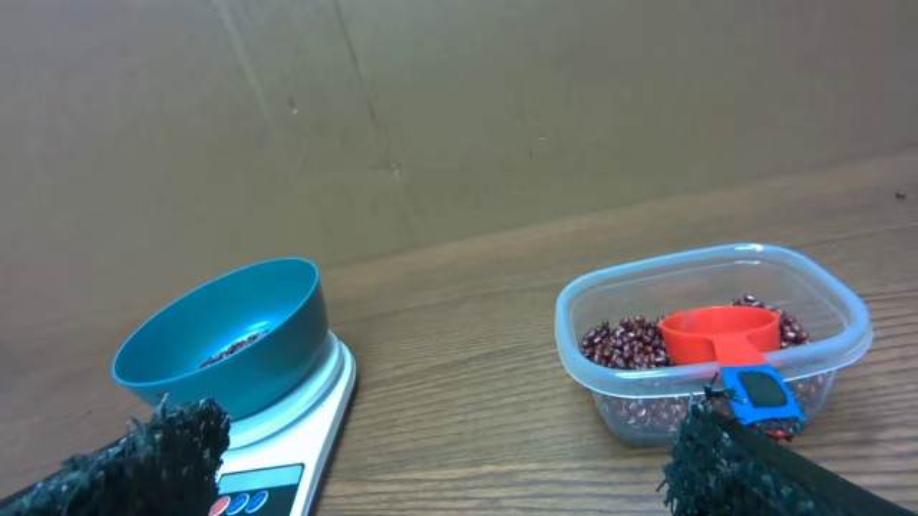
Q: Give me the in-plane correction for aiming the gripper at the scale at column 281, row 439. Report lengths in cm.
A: Jog 13.0 cm to the left and 19.6 cm down.
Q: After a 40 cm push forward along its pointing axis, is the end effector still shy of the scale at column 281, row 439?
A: no
